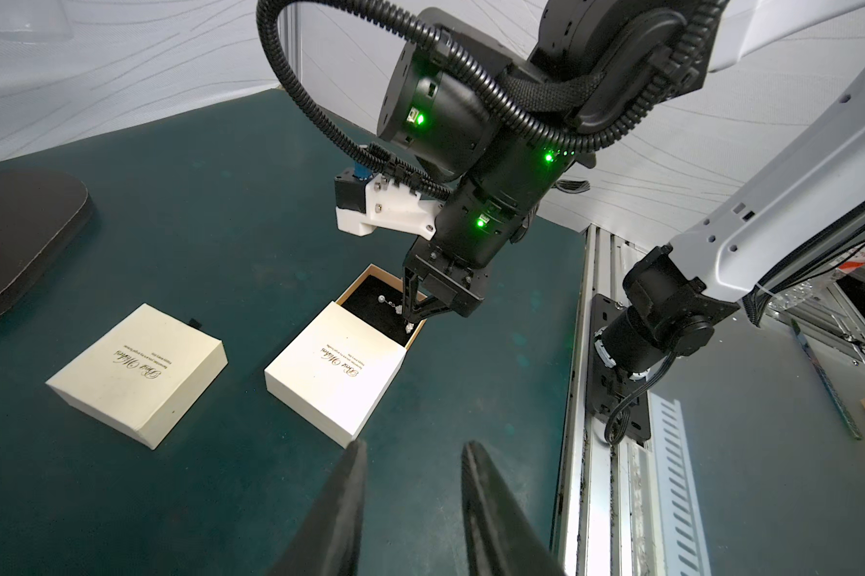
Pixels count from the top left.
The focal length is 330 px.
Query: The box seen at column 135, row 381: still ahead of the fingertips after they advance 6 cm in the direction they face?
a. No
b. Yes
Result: b. Yes
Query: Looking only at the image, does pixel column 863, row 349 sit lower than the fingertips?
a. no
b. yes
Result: a. no
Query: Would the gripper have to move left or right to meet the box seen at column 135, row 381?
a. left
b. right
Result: a. left
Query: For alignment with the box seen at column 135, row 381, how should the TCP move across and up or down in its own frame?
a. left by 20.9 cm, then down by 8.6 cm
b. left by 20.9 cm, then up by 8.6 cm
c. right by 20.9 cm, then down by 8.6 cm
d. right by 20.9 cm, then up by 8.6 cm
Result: a. left by 20.9 cm, then down by 8.6 cm
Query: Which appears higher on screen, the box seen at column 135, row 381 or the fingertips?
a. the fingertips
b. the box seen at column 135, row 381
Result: b. the box seen at column 135, row 381
